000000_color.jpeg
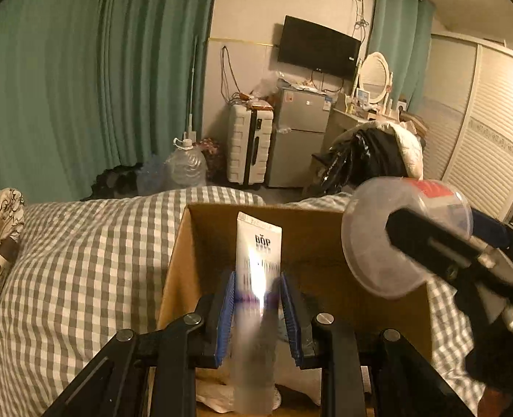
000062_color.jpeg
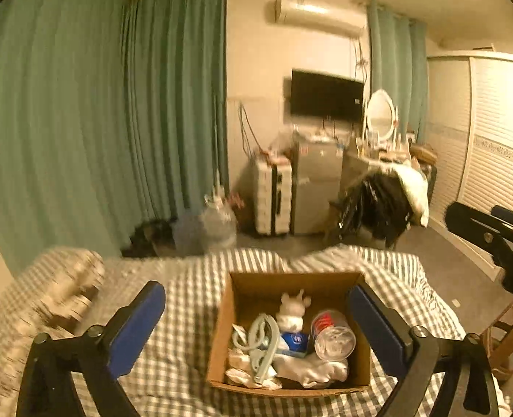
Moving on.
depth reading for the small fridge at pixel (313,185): 1800 mm.
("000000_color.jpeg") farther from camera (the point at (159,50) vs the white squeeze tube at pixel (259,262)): The point at (159,50).
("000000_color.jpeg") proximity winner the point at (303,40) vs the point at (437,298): The point at (437,298).
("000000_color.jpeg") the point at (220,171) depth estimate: 1758 mm.
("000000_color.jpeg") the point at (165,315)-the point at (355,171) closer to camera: The point at (165,315).
